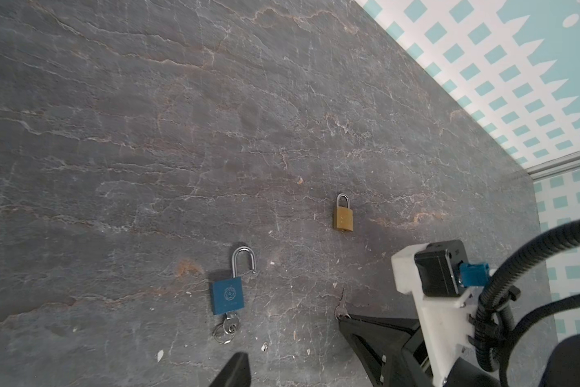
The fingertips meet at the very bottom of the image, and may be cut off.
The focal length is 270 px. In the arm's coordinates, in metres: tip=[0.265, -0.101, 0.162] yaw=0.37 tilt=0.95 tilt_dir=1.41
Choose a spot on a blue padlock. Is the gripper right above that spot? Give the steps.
Blue padlock: pixel (225, 289)
Where the gripper would land: (201, 336)
Gap right in the image ≈ 0.012 m
Gap up in the image ≈ 0.033 m
Image right, in the arm's axes = (cos(yaw), sin(yaw)) = (cos(0.37), sin(0.37)) = (0.932, 0.362)
Image up, in the arm's axes = (-sin(yaw), cos(yaw)) = (-0.362, 0.932)
Move = gap right * image right + gap up * image up = 0.012 * (0.932, 0.362) + 0.033 * (-0.362, 0.932) = (-0.001, 0.035) m
Target = tip + move = (0.265, -0.101) + (-0.001, 0.035) = (0.264, -0.066) m
Distance to move = sqrt((-0.001)^2 + 0.035^2) = 0.035 m
Lined up (within 0.02 m)? 0.035 >= 0.02, so no
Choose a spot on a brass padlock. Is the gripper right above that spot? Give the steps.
Brass padlock: pixel (342, 213)
Where the gripper would land: (201, 336)
Gap right in the image ≈ 0.137 m
Gap up in the image ≈ 0.116 m
Image right, in the arm's axes = (cos(yaw), sin(yaw)) = (cos(0.37), sin(0.37)) = (0.932, 0.362)
Image up, in the arm's axes = (-sin(yaw), cos(yaw)) = (-0.362, 0.932)
Move = gap right * image right + gap up * image up = 0.137 * (0.932, 0.362) + 0.116 * (-0.362, 0.932) = (0.086, 0.158) m
Target = tip + move = (0.265, -0.101) + (0.086, 0.158) = (0.351, 0.057) m
Distance to move = sqrt(0.086^2 + 0.158^2) = 0.180 m
Lined up (within 0.02 m)? 0.180 >= 0.02, so no
